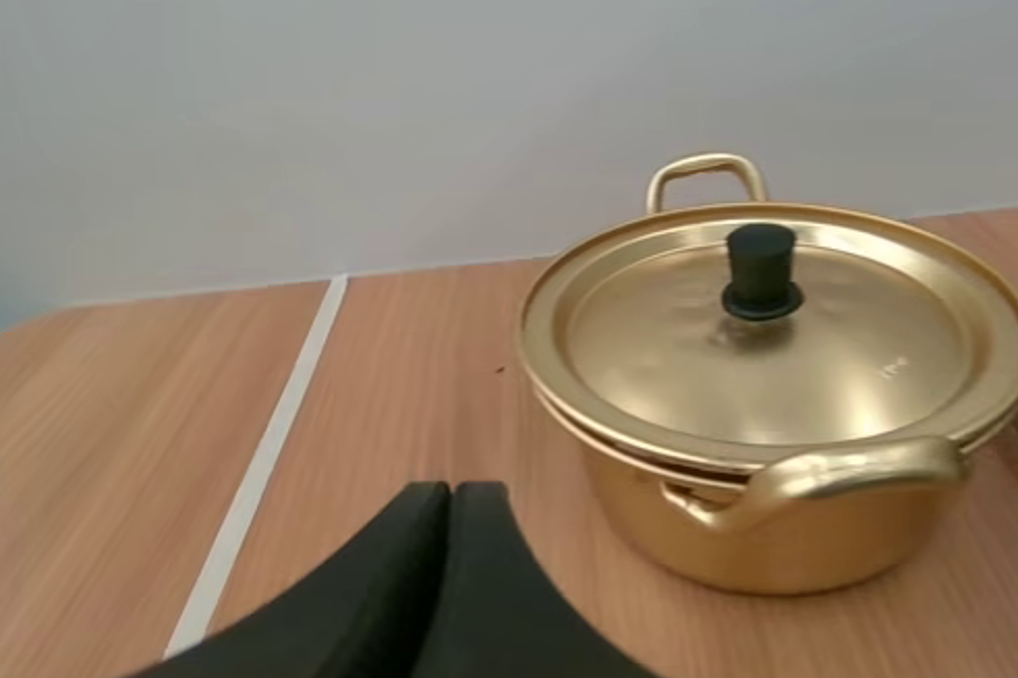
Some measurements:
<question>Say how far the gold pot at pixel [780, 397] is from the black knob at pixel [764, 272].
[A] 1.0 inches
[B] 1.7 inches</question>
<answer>[B] 1.7 inches</answer>
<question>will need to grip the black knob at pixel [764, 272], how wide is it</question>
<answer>0.8 inches.</answer>
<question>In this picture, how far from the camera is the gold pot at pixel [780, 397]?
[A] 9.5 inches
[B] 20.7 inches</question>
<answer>[A] 9.5 inches</answer>
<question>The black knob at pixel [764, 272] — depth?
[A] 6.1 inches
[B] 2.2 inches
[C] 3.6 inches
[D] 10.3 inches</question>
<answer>[D] 10.3 inches</answer>
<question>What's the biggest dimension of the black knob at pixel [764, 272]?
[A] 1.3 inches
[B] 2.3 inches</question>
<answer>[A] 1.3 inches</answer>
